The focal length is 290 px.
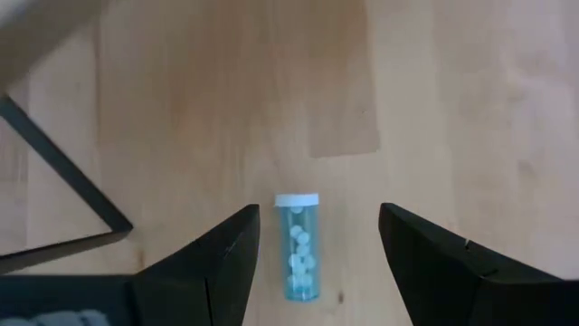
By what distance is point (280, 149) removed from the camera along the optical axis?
7.67 inches

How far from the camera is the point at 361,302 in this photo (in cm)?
17.9

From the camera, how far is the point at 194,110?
19.6 cm

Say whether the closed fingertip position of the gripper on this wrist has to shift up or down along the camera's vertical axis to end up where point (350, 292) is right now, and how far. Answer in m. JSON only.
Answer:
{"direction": "down", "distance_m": 0.061}

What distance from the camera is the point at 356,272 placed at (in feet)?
0.600

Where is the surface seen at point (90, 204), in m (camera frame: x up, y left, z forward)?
(-0.026, 0.129, 0.187)

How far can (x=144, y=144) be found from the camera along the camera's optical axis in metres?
0.192

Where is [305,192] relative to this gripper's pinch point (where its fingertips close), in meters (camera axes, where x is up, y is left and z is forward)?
(0.000, 0.001, 0.082)

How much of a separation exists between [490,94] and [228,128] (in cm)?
18.3

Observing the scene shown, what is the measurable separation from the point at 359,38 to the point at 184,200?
0.164 metres

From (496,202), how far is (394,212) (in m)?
0.139

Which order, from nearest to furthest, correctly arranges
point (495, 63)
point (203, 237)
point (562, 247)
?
point (203, 237)
point (562, 247)
point (495, 63)

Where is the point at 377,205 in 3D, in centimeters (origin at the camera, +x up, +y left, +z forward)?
(-2.7, -5.7, 19.1)

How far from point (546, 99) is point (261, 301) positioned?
0.236 meters

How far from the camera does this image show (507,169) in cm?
19.2

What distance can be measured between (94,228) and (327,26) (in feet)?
0.678

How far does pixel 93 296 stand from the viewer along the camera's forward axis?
0.035 m

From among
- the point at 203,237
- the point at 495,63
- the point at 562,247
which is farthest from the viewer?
the point at 495,63

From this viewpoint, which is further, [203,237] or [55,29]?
[55,29]

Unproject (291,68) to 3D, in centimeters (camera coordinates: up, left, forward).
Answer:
(6.6, -0.1, 20.2)

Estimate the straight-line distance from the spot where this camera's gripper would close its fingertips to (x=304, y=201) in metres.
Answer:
0.064

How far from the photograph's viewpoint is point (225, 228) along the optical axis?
8.2 cm

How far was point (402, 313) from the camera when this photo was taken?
0.181m

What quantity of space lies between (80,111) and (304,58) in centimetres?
15.6

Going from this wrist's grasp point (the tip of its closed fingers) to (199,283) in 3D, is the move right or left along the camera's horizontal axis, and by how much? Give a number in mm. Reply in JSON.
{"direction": "left", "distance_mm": 28}

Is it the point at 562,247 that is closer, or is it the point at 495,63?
the point at 562,247
